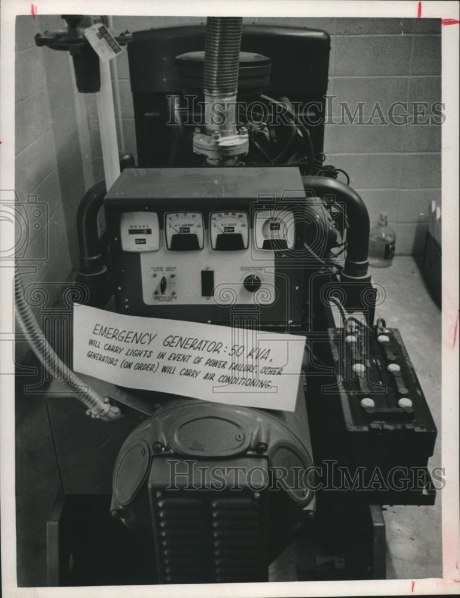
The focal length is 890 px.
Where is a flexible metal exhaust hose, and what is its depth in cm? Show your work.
Position in the image: (55, 362)
Opposite edges: (14, 277), (106, 421)
Size in the image = √((106 − 14)² + (421 − 277)²) = 171 px
Real size ≈ 39.4 cm
Depth = focal length × real size / size in the image = 890 × 39.4 / 171 = 205.1 cm
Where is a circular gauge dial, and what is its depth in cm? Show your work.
Position in the image: (229, 231)
Opposite edges: (214, 212), (243, 249)
Size in the image = √((243 − 214)² + (249 − 212)²) = 47 px
Real size ≈ 11.2 cm
Depth = focal length × real size / size in the image = 890 × 11.2 / 47 = 212.1 cm
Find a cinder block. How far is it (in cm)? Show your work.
Position in the image: (372, 55)
Opposite edges: (335, 57), (410, 54)
Size in the image = √((410 − 335)² + (57 − 54)²) = 75 px
Real size ≈ 38.6 cm
Depth = focal length × real size / size in the image = 890 × 38.6 / 75 = 458.1 cm
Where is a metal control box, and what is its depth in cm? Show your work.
Position in the image: (208, 244)
Opposite edges: (107, 231), (301, 256)
Size in the image = √((301 − 107)² + (256 − 231)²) = 196 px
Real size ≈ 47.9 cm
Depth = focal length × real size / size in the image = 890 × 47.9 / 196 = 217.5 cm
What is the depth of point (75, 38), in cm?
211.2
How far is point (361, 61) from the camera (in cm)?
460.6
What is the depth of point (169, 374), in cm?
212.0
